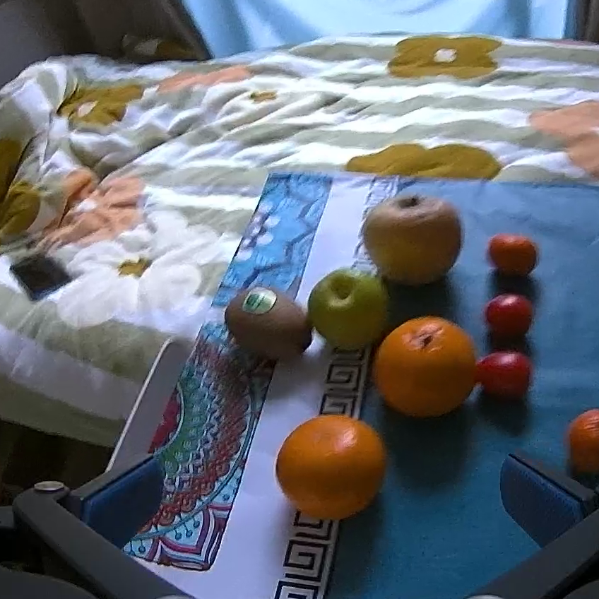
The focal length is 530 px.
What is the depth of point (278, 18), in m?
1.47
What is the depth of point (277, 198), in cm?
48.9
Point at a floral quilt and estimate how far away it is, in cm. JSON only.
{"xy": [126, 172], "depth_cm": 98.1}
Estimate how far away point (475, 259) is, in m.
0.40
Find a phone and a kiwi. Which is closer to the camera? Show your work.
Phone: at (39, 274), depth ≈ 79.6 cm
Kiwi: at (267, 322), depth ≈ 34.2 cm
Comparison: 34.2 < 79.6
Closer to the camera: kiwi
